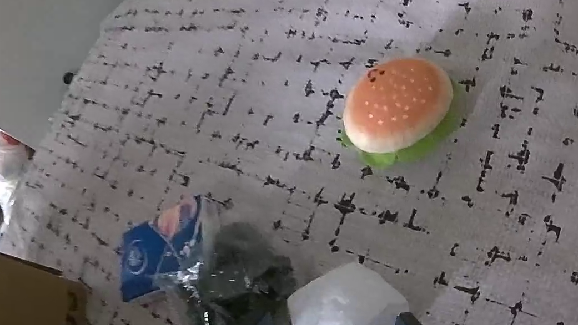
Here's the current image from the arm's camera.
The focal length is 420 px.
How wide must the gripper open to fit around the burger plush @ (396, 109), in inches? 2.2 in.
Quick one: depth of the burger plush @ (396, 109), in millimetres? 190 mm.
